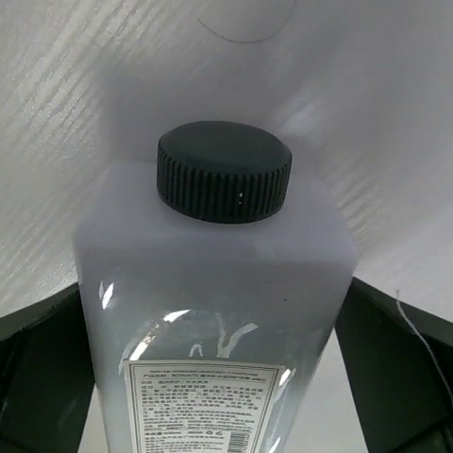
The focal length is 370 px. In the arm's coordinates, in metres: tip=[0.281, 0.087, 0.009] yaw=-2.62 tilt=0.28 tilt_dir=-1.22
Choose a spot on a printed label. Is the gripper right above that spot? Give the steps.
Printed label: pixel (192, 406)
Where the gripper would land: (223, 277)
Error right in the image ~ -0.010 m
Error up in the image ~ -0.006 m
Image right, in the arm's axes = (cos(yaw), sin(yaw)) = (cos(-2.62), sin(-2.62)) = (-0.867, -0.498)
Image up, in the arm's axes = (-sin(yaw), cos(yaw)) = (0.498, -0.867)
Move = error right * image right + error up * image up = -0.010 * (-0.867, -0.498) + (-0.006) * (0.498, -0.867) = (0.006, 0.010) m
Target = tip + move = (0.281, 0.087) + (0.006, 0.010) = (0.287, 0.097) m
Length of the move = sqrt(0.006**2 + 0.010**2) = 0.012 m
Lined up (within 0.02 m)? 0.012 < 0.02, so yes
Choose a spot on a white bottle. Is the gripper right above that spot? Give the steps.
White bottle: pixel (212, 299)
Where the gripper would land: (223, 277)
Error right in the image ~ -0.004 m
Error up in the image ~ 0.036 m (measured in the arm's xy plane; from this camera angle, the point appears below the landing spot)
Image right, in the arm's axes = (cos(yaw), sin(yaw)) = (cos(-2.62), sin(-2.62)) = (-0.867, -0.498)
Image up, in the arm's axes = (-sin(yaw), cos(yaw)) = (0.498, -0.867)
Move = error right * image right + error up * image up = -0.004 * (-0.867, -0.498) + 0.036 * (0.498, -0.867) = (0.021, -0.029) m
Target = tip + move = (0.281, 0.087) + (0.021, -0.029) = (0.302, 0.058) m
Length of the move = sqrt(0.021**2 + (-0.029)**2) = 0.036 m
Lined up (within 0.02 m)? 0.036 >= 0.02, so no
